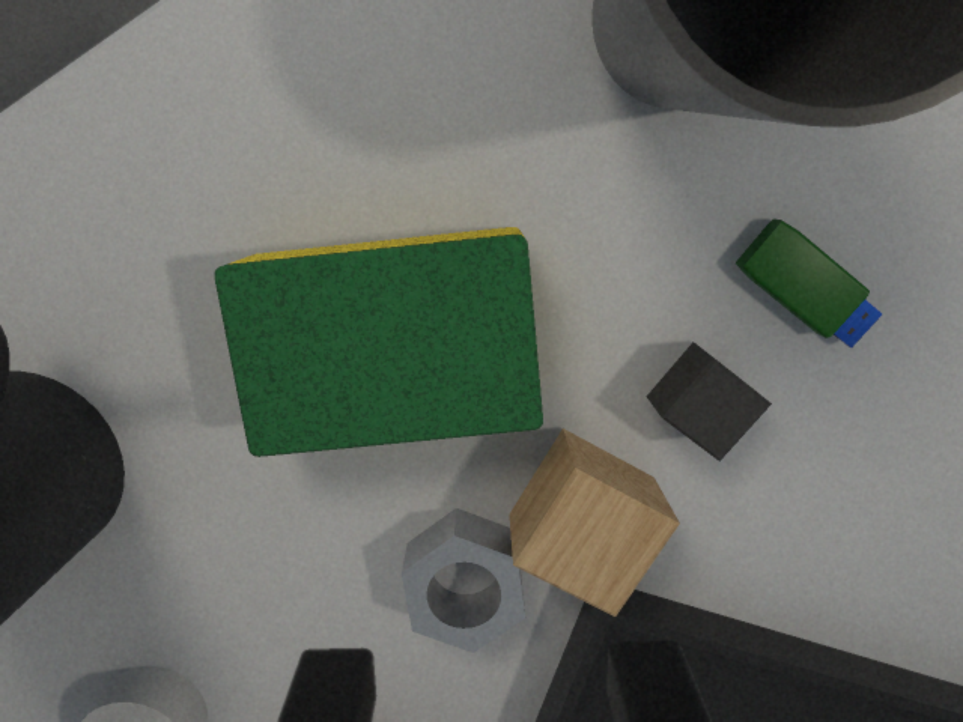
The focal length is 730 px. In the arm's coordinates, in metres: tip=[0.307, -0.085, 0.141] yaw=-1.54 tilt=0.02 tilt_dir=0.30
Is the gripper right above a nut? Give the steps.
Nut: pixel (452, 608)
Spot straight below the gripper: (486, 408)
Gap right in the picture ≈ -0.013 m
Gap up in the picture ≈ -0.081 m
Picture right, in the arm's axes = (cos(yaw), sin(yaw)) = (cos(-1.54), sin(-1.54)) = (0.031, -1.000)
Picture up, in the arm's axes = (-sin(yaw), cos(yaw)) = (1.000, 0.031)
Move = gap right · picture right + gap up · picture up = -0.013 · (0.031, -1.000) + (-0.081) · (1.000, 0.031) = (-0.081, 0.010) m
New position = tip + move = (0.307, -0.085) + (-0.081, 0.010) = (0.226, -0.075) m
Distance to move = √((-0.081)² + 0.010²) = 0.082 m
Lined up (within 0.02 m)? 0.082 ≥ 0.02, so no
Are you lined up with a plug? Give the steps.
Plug: pixel (808, 283)
Spot straight below the gripper: (486, 408)
Gap right in the picture ≈ 0.101 m
Gap up in the picture ≈ 0.031 m
Picture right, in the arm's axes = (cos(yaw), sin(yaw)) = (cos(-1.54), sin(-1.54)) = (0.031, -1.000)
Picture up, in the arm's axes = (-sin(yaw), cos(yaw)) = (1.000, 0.031)
Move = gap right · picture right + gap up · picture up = 0.101 · (0.031, -1.000) + 0.031 · (1.000, 0.031) = (0.034, -0.100) m
New position = tip + move = (0.307, -0.085) + (0.034, -0.100) = (0.341, -0.185) m
Distance to move = √(0.034² + (-0.100)²) = 0.106 m
Lined up (within 0.02 m)? 0.106 ≥ 0.02, so no
